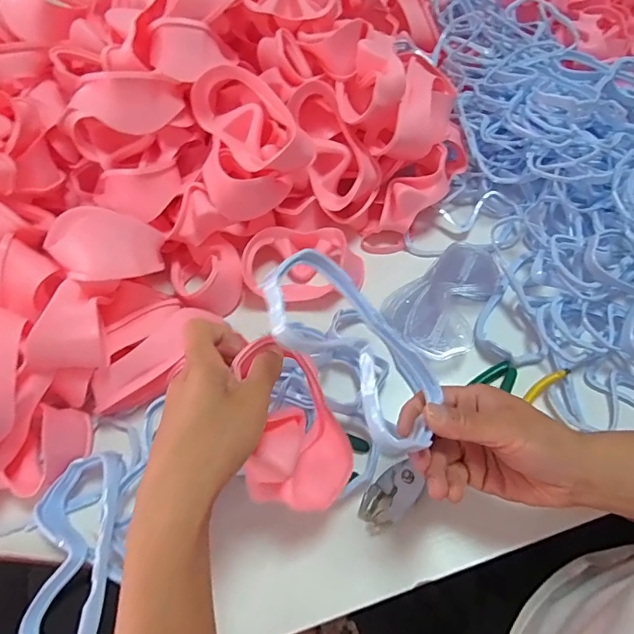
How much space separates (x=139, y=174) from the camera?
19.00 inches

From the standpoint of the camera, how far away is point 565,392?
0.447 m

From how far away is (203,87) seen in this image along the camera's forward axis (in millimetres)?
473

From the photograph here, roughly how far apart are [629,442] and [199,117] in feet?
1.641

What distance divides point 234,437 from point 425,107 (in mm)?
408

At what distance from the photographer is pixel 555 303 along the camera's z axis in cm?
46.0

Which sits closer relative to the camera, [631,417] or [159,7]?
[631,417]

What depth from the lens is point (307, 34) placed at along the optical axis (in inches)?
19.77

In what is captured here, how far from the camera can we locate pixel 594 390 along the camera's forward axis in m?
0.450

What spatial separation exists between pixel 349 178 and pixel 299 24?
0.610ft

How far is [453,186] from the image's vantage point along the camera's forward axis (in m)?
0.594

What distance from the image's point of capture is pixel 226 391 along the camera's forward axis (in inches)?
11.51

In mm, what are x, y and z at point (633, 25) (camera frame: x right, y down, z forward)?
(537, -493, 678)

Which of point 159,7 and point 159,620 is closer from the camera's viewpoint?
point 159,620

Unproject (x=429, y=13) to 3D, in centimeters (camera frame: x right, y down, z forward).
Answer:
(16.9, -45.5, 62.2)

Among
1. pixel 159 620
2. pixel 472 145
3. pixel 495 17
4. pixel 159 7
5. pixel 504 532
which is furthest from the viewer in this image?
pixel 495 17

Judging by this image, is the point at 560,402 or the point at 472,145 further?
the point at 472,145

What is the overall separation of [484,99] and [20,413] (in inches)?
24.21

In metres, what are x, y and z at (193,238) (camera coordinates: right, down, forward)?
(-0.134, -0.090, 0.513)

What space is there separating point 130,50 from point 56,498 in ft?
1.425

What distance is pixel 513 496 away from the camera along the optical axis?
1.072ft

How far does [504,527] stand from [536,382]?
0.471 feet

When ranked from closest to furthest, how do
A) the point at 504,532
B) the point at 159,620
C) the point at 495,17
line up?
the point at 159,620 < the point at 504,532 < the point at 495,17
